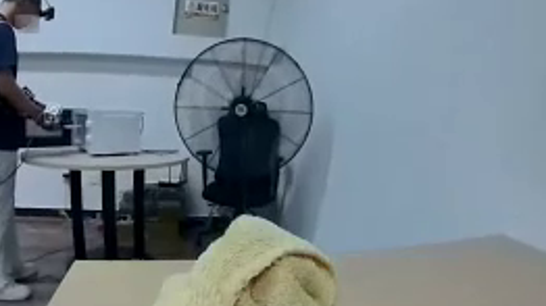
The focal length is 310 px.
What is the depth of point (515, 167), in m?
0.714
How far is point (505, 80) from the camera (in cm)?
73.4
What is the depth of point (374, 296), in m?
0.435
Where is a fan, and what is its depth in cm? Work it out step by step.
Location: (242, 78)
Edges: (176, 109), (311, 97)
Span in pixels = √((311 - 176)² + (109 - 97)²) = 136 px
Actual span ≈ 79.4 cm
Depth = focal length · actual span / span in pixels = 310 · 79.4 / 136 = 181.0 cm
